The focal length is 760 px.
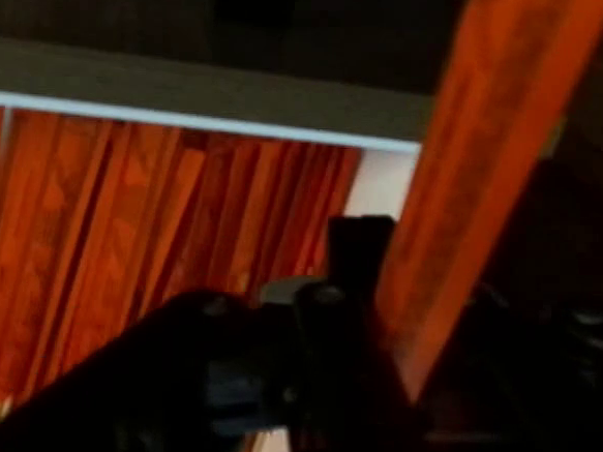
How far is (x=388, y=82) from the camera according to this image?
11.23 inches

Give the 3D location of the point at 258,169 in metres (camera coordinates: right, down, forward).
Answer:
(-0.021, -0.027, 0.357)

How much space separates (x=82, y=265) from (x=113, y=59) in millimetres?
155

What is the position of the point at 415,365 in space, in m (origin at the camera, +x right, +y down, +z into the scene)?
(0.018, 0.022, 0.123)

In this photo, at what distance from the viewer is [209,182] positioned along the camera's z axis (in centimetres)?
35.6

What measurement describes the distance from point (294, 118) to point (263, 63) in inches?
0.89

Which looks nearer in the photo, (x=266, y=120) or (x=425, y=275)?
(x=425, y=275)

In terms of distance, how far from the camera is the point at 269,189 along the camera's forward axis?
371 millimetres

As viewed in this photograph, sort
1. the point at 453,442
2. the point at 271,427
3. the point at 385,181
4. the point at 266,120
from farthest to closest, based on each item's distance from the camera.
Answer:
the point at 385,181 > the point at 266,120 > the point at 271,427 > the point at 453,442

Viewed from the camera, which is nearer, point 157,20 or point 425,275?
point 425,275

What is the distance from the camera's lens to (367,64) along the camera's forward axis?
297 millimetres

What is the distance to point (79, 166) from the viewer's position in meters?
0.35

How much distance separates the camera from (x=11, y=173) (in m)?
0.35

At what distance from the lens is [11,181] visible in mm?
350

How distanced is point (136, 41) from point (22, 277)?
167mm

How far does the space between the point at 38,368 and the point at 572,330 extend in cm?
32.9

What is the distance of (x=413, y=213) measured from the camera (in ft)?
0.39

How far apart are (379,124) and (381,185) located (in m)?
0.07

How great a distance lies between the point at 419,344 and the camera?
0.12 m

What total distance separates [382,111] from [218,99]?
0.06 m

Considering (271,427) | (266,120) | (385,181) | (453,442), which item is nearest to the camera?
(453,442)

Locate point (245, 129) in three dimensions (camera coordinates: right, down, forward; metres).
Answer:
(-0.021, -0.036, 0.278)

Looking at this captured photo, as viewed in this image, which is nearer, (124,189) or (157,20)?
(157,20)
